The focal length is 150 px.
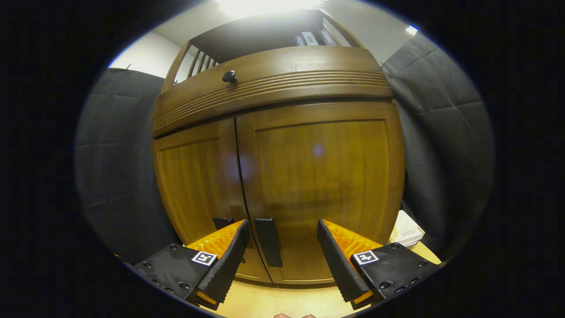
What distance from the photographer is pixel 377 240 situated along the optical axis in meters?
0.202

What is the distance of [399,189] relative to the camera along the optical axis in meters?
0.185

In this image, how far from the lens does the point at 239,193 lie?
232 mm

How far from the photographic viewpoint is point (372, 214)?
7.81 inches

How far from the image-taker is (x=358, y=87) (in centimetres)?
17.7

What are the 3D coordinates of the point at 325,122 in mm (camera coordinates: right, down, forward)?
(62, -67, 195)

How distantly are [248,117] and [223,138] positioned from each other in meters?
0.060

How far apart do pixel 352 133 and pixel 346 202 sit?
0.122 metres

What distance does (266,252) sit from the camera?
0.727 ft

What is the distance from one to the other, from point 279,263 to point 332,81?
39.8 centimetres

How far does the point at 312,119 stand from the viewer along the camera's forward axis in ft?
0.644

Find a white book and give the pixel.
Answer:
(406, 232)

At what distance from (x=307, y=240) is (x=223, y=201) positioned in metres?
0.178

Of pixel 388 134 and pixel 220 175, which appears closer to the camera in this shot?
pixel 388 134

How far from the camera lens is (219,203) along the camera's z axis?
0.793 ft

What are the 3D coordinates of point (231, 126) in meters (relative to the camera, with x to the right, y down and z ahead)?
(-0.085, -0.069, 0.217)
